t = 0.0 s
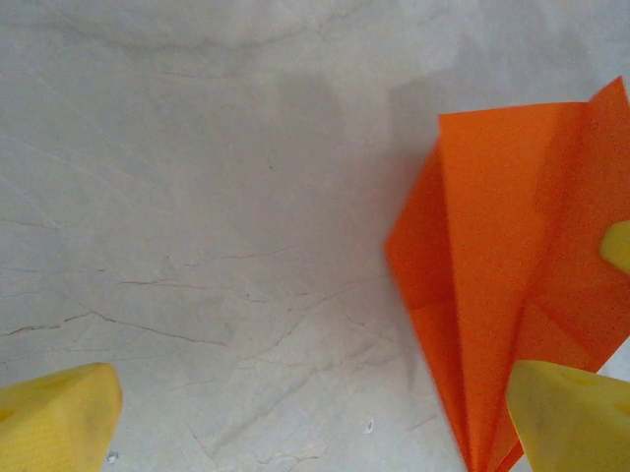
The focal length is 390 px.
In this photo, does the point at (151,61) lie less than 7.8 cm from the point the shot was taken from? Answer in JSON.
{"result": false}
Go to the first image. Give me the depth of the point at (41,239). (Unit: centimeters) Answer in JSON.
{"result_cm": 15.1}
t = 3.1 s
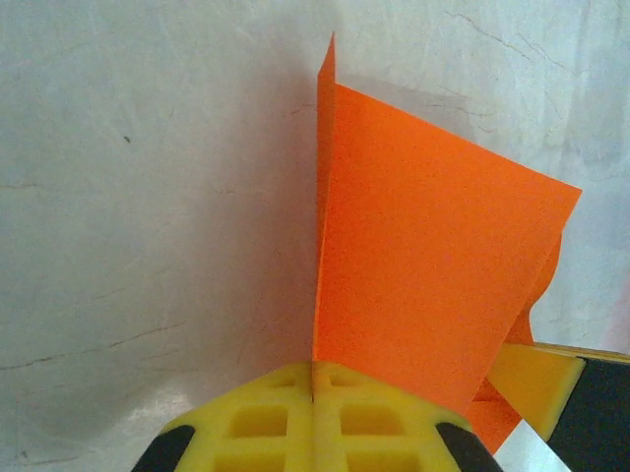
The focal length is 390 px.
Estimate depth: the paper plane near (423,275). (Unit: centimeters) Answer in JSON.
{"result_cm": 13.9}
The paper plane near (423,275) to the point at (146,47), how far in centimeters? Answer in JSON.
{"result_cm": 11.0}
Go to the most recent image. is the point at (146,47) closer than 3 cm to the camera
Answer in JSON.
{"result": false}
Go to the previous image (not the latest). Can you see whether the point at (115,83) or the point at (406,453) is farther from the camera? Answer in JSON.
{"result": "point at (406,453)"}
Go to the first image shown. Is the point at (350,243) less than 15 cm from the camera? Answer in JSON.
{"result": false}
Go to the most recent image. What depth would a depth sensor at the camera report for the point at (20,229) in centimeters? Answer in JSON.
{"result_cm": 7.1}
